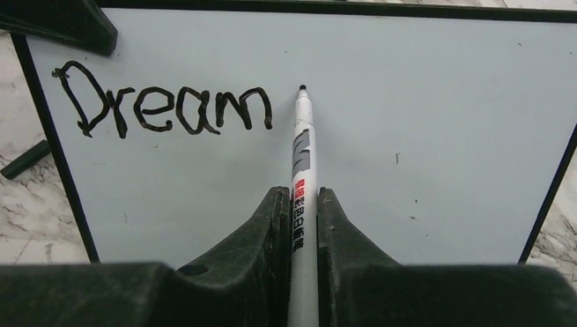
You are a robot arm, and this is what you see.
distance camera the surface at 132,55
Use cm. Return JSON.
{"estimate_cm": 18.3}
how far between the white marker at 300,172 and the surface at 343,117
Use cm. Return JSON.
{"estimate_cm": 6.4}
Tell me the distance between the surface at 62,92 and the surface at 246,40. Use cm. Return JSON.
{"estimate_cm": 9.5}
